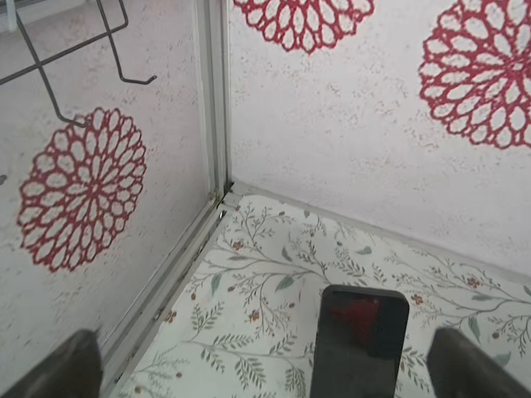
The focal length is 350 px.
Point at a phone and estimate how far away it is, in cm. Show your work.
Location: (363, 315)
Edges: (313, 362), (398, 372)
Span in the image = √((398 - 313)² + (372 - 362)²) = 86 px
Actual span ≈ 7.2 cm
Depth = focal length × actual span / span in the image = 350 × 7.2 / 86 = 29.3 cm
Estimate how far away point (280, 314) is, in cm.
44.3
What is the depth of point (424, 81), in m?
0.425
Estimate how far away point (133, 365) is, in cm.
39.5
